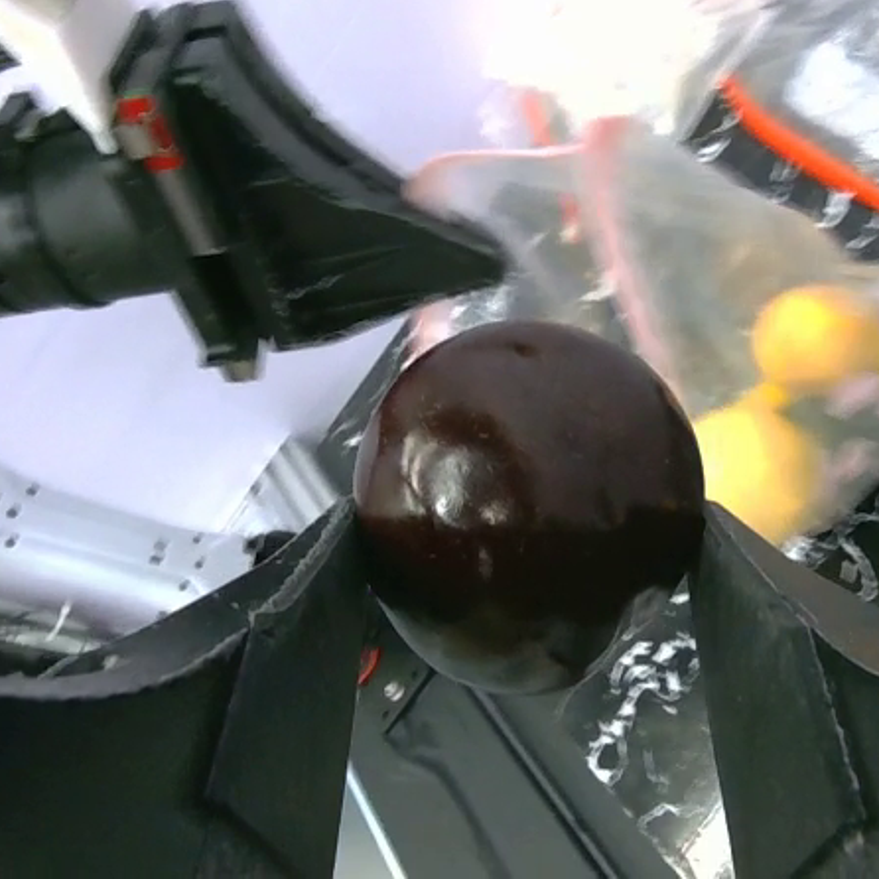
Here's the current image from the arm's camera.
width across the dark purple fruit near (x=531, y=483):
6.2 cm.
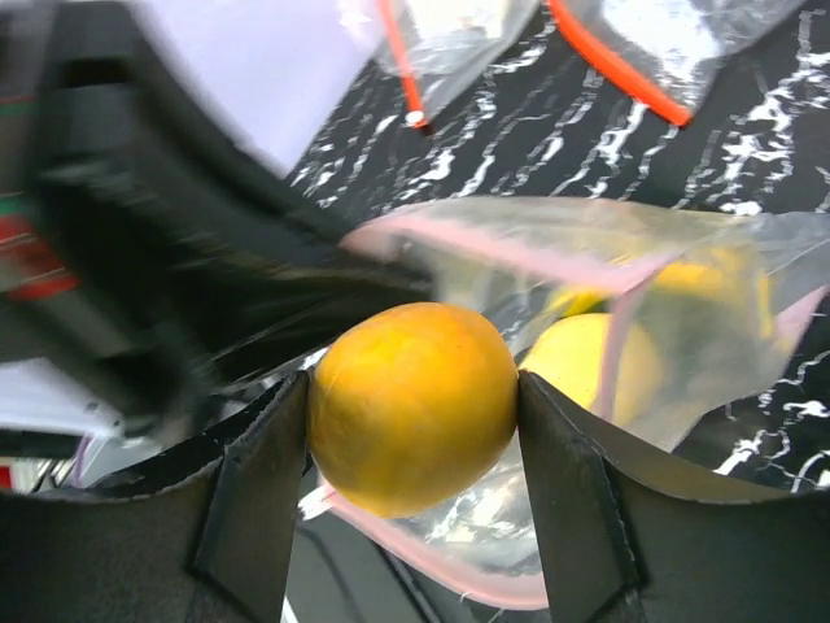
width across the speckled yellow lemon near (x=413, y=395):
5.9 cm.
